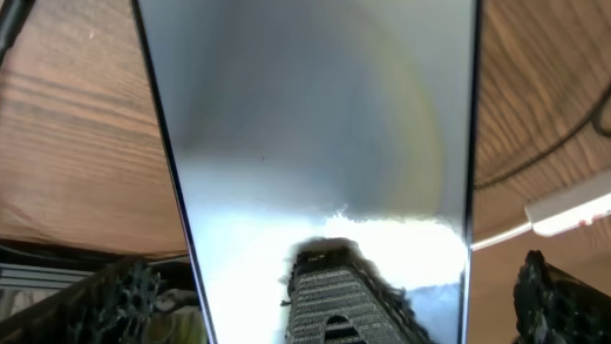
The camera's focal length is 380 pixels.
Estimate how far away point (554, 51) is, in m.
0.216
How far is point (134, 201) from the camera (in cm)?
27.7
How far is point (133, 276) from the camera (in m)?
0.086
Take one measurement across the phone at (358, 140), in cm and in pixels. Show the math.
Actual size ≈ 7.3 cm
Edges: (163, 140), (474, 140)
Apparent size = 474 − 163 = 311 px
